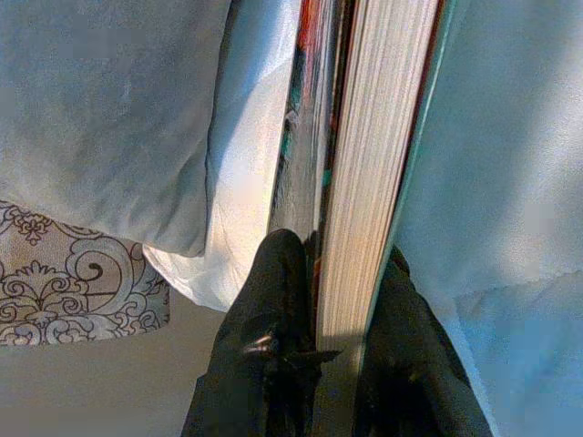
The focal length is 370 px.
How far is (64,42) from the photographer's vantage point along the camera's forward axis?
0.555 feet

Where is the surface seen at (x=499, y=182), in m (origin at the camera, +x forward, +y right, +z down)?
(0.099, 0.057, -0.009)

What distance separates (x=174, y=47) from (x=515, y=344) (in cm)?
20.2

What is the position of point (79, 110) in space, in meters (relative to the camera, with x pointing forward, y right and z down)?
(0.186, -0.107, -0.054)

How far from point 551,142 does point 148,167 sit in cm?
21.0

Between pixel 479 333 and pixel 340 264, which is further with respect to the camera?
pixel 479 333

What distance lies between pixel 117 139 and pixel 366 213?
18.8 cm

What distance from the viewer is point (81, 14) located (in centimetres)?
16.7

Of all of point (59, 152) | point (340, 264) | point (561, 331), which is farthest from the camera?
point (59, 152)

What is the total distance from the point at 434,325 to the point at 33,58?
19.9 centimetres

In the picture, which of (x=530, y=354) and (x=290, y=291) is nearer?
(x=290, y=291)

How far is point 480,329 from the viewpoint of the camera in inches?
4.03

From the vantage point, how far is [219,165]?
25.1 cm

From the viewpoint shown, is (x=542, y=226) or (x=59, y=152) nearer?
(x=542, y=226)

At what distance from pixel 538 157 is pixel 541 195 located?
0.033ft

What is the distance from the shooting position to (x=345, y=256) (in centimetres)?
6.2

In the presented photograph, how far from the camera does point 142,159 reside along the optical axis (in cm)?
22.6

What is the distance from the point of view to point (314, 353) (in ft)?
0.212

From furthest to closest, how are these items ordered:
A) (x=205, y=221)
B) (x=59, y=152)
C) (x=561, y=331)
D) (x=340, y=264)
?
(x=205, y=221) → (x=59, y=152) → (x=561, y=331) → (x=340, y=264)

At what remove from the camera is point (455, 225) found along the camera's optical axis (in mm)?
104

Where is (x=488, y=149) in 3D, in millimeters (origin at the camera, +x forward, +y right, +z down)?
(102, 55, -19)

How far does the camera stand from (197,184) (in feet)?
0.874

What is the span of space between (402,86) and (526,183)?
60mm
